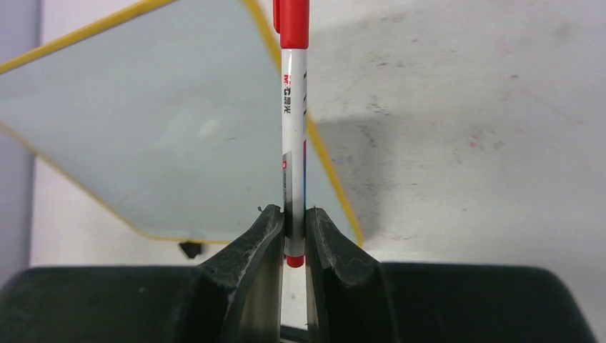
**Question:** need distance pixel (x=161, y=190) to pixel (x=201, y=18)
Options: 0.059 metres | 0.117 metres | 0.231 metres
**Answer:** 0.231 metres

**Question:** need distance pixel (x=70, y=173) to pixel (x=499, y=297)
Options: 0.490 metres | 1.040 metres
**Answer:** 0.490 metres

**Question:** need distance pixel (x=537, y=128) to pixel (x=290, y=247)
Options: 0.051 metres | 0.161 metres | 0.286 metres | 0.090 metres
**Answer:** 0.286 metres

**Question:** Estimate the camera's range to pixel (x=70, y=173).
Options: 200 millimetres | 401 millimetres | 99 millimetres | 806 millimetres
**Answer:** 401 millimetres

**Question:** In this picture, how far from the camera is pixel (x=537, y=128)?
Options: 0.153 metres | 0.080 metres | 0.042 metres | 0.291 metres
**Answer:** 0.291 metres

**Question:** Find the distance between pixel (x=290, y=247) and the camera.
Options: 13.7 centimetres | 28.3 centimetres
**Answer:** 13.7 centimetres

